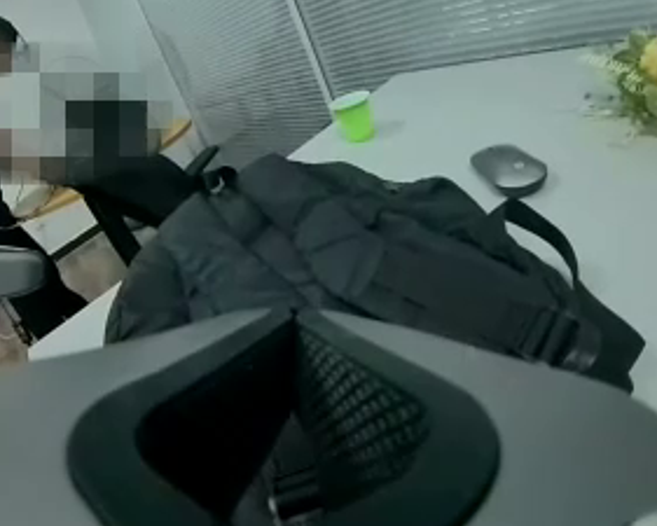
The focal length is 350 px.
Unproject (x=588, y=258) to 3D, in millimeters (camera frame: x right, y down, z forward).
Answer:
(208, 9, 263)

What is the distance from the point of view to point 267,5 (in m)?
0.93

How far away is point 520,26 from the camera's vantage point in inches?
24.38

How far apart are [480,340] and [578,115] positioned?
38.9 centimetres

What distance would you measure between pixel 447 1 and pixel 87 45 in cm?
272.6

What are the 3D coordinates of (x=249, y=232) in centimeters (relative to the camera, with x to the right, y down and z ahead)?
(-9.1, -3.3, 40.3)

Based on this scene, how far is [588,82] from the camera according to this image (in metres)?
0.44

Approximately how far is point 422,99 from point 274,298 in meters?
0.55

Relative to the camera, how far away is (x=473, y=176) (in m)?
0.40

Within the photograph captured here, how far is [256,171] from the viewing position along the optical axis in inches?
16.95

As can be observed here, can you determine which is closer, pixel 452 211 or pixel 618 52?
pixel 452 211

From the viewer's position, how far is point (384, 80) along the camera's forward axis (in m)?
0.93

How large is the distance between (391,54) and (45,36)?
2697 millimetres

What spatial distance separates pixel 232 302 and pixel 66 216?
2998 millimetres

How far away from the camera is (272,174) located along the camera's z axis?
416 millimetres

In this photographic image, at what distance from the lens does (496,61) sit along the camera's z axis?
66.9cm

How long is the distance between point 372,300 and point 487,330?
83 millimetres

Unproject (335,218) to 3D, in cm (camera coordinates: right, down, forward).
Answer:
(0.7, -4.4, 35.9)

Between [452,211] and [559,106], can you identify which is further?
[559,106]

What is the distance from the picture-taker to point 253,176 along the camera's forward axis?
430 millimetres

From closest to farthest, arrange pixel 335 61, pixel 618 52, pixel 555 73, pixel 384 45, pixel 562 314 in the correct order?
pixel 562 314
pixel 618 52
pixel 555 73
pixel 384 45
pixel 335 61

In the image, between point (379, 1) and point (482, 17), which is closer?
point (482, 17)

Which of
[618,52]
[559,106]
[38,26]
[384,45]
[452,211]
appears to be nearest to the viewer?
[452,211]
